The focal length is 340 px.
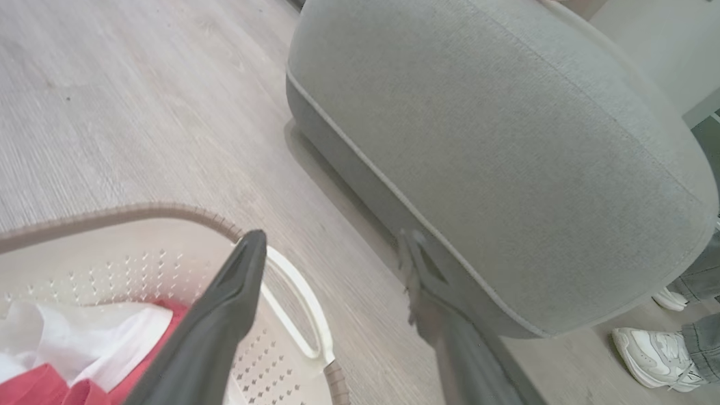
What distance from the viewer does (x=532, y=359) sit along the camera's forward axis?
575mm

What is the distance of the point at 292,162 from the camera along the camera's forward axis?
0.58 m

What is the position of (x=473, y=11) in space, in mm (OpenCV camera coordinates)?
(126, -214, 372)

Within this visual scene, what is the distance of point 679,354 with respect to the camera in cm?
68.1

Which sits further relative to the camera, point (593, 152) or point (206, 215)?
point (593, 152)

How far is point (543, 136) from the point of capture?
1.163 ft

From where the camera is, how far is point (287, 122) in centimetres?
64.7

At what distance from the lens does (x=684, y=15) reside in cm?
138.8

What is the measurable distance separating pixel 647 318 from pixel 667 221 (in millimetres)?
767

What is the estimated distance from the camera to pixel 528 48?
35.7 cm

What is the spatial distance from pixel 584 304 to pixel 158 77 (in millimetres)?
708

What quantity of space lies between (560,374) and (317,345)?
1.787 ft

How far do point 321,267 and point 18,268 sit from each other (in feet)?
1.08

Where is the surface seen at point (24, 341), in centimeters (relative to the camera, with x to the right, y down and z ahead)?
(-22.4, 9.3, 20.2)

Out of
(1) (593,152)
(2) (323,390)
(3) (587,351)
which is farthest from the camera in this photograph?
(3) (587,351)

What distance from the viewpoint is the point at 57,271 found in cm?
21.4

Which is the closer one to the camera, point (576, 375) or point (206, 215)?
point (206, 215)

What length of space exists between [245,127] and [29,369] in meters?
0.45

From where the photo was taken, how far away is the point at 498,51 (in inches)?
14.26

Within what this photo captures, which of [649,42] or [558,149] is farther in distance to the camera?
[649,42]

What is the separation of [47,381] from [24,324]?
44mm

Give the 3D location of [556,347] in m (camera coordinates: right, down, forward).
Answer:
(0.361, 0.269, 0.627)

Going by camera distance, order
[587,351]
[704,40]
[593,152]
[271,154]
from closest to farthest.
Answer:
[593,152], [271,154], [587,351], [704,40]
